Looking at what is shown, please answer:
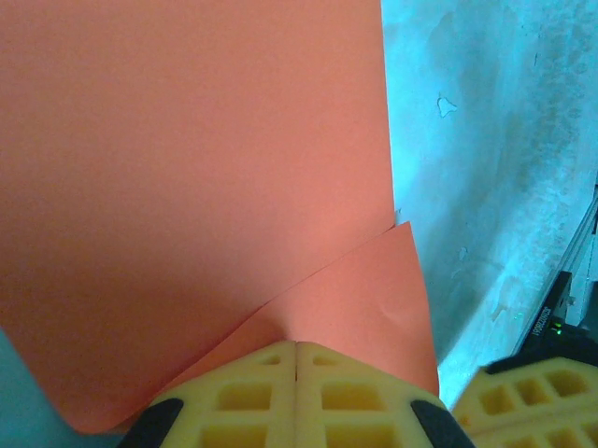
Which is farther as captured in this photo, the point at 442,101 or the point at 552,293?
the point at 552,293

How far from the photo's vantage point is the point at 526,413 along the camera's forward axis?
12.3cm

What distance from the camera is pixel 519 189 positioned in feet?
0.729

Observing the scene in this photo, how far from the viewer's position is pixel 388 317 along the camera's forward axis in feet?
0.402

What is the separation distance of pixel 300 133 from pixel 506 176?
16.5 cm

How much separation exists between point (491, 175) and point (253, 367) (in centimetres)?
16.1

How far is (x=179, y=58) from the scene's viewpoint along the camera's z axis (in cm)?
6.2

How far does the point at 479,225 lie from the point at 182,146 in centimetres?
16.4

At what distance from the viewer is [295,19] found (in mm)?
78

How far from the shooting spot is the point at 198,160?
68 mm

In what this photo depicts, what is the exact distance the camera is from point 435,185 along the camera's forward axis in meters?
0.140

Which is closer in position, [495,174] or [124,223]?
[124,223]

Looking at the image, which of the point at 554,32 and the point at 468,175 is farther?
the point at 554,32

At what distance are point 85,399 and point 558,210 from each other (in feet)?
1.236

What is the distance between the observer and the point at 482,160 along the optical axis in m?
0.170

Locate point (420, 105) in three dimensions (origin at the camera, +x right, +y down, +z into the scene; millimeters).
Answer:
(42, -40, 121)

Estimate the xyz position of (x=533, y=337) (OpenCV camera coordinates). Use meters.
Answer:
(0.221, 0.101, 0.334)
